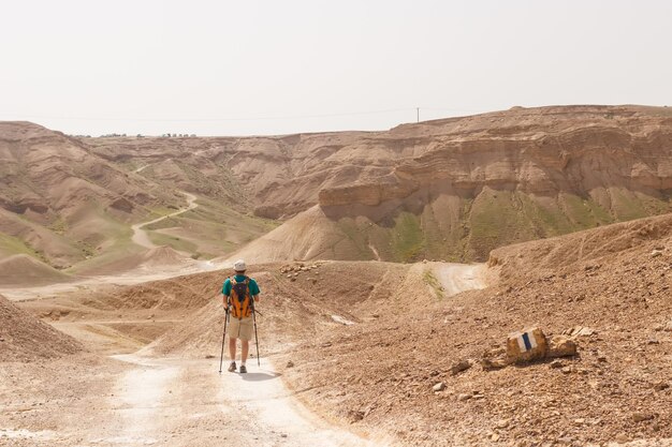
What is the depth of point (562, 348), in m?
8.516
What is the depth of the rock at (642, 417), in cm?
642.6
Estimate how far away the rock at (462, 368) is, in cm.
920.3
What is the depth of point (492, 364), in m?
8.797
